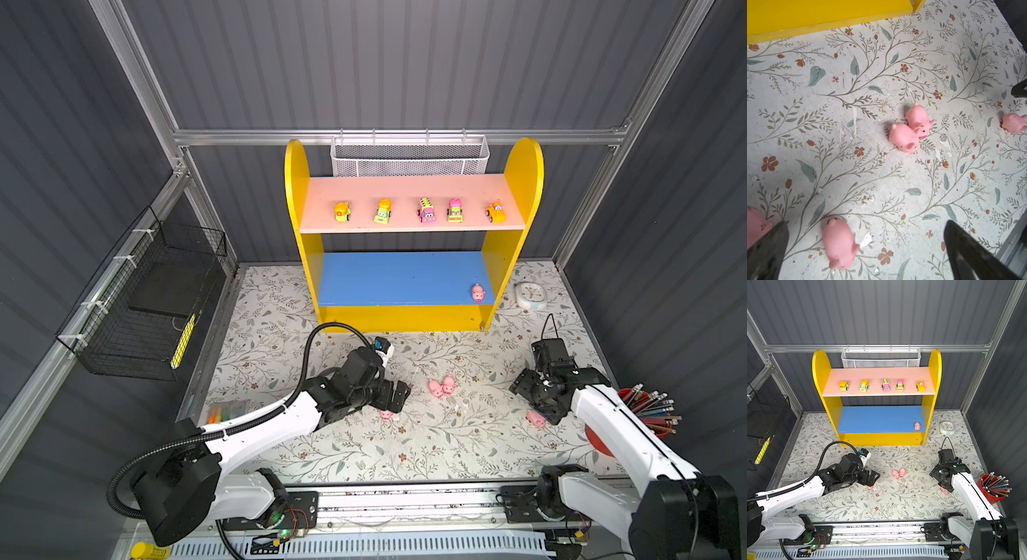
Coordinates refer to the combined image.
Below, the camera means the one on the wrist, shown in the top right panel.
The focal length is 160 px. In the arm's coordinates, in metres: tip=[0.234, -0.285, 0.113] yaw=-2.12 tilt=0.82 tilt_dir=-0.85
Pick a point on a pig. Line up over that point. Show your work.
Pig: pixel (839, 242)
Spot straight below the gripper: (838, 212)
Offset right in the image ≈ -0.002 m
Offset up in the image ≈ -0.024 m
Image right, in the arm's axes = (cos(yaw), sin(yaw)) = (cos(-2.12), sin(-2.12)) = (-0.522, -0.853)
Image up, in the arm's axes = (-sin(yaw), cos(yaw)) = (0.853, -0.522)
Move = offset right × image right + offset up × image up = -0.002 × (-0.522, -0.853) + (-0.024) × (0.853, -0.522) = (-0.019, 0.014) m
Target = tip + move = (0.234, -0.285) + (-0.019, 0.014) = (0.215, -0.271) m
Length of the move = √((-0.019)² + 0.014²) = 0.024 m
Already lined up (within 0.02 m)? 0.024 ≥ 0.02, so no
